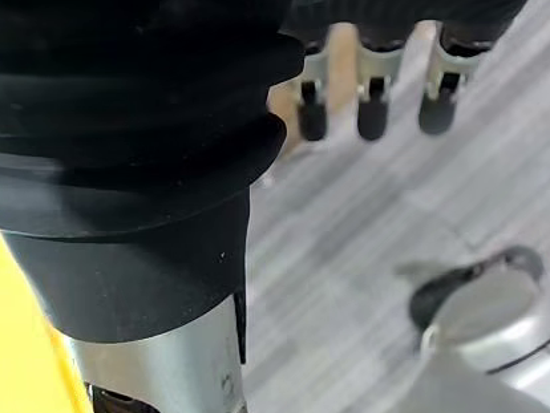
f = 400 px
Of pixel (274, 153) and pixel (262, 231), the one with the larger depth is pixel (262, 231).
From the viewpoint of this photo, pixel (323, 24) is 10 centimeters away.
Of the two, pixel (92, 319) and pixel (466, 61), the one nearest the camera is pixel (92, 319).
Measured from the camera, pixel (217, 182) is 6 centimeters away.
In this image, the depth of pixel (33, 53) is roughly 5 centimeters.
